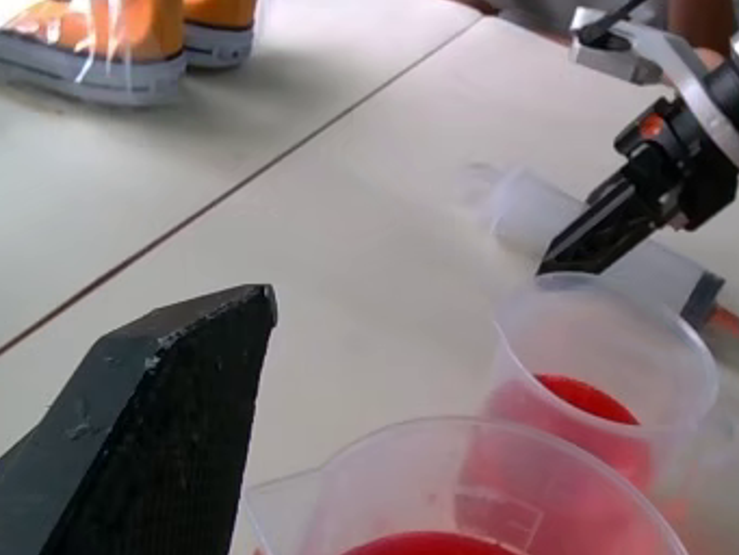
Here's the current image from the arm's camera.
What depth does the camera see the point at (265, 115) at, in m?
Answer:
It's roughly 0.53 m from the lens.
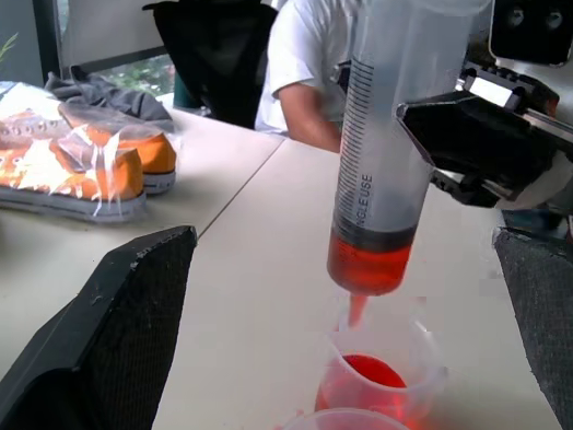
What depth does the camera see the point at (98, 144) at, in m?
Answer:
It's roughly 0.48 m from the lens.
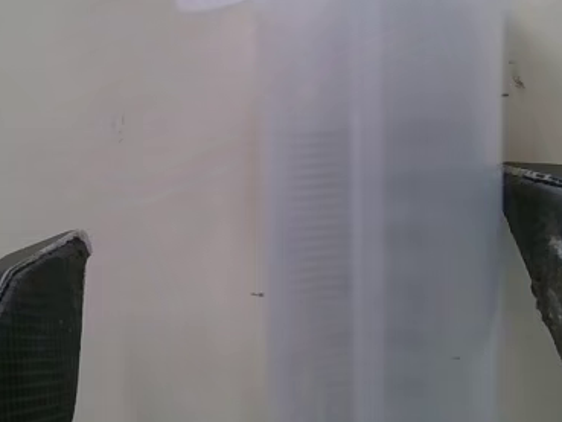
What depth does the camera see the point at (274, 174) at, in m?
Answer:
It's roughly 0.09 m from the lens.
